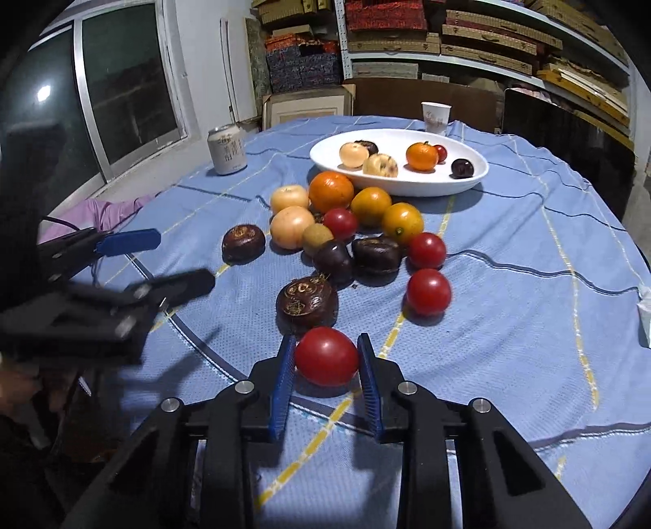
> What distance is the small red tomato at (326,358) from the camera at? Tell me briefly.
I'd say 0.106 metres.
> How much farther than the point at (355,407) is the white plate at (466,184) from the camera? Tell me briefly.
That's about 0.118 metres.
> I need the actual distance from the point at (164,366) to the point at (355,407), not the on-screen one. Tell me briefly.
roughly 0.132 metres
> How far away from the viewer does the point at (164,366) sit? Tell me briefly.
About 0.141 metres.
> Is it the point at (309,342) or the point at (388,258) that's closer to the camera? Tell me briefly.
The point at (309,342) sits closer.
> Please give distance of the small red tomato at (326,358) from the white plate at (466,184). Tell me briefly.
roughly 0.241 metres
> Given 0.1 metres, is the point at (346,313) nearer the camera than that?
no
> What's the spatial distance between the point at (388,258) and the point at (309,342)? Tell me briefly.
0.091 metres
